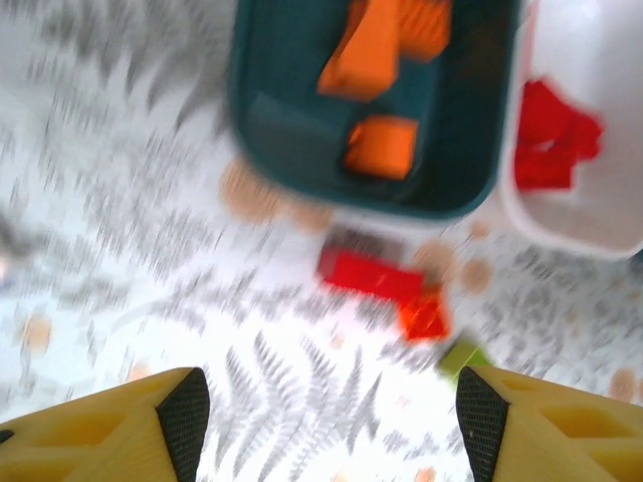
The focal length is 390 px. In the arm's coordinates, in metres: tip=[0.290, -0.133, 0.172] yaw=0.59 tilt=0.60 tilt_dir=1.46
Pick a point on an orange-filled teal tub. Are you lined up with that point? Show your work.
Orange-filled teal tub: pixel (263, 121)
Going straight down, the gripper lands at: (226, 298)
Error right in the image ~ 0.023 m
Error up in the image ~ 0.110 m
Image right, in the arm's axes = (cos(yaw), sin(yaw)) = (cos(0.59), sin(0.59)) = (0.831, 0.556)
Image up, in the arm's axes = (-sin(yaw), cos(yaw)) = (-0.556, 0.831)
Move = error right * image right + error up * image up = 0.023 * (0.831, 0.556) + 0.110 * (-0.556, 0.831) = (-0.042, 0.104) m
Goal = tip + move = (0.290, -0.133) + (-0.042, 0.104) = (0.248, -0.029) m
Distance to move = sqrt((-0.042)**2 + 0.104**2) = 0.112 m
Lined up (within 0.02 m)? 0.112 >= 0.02, so no
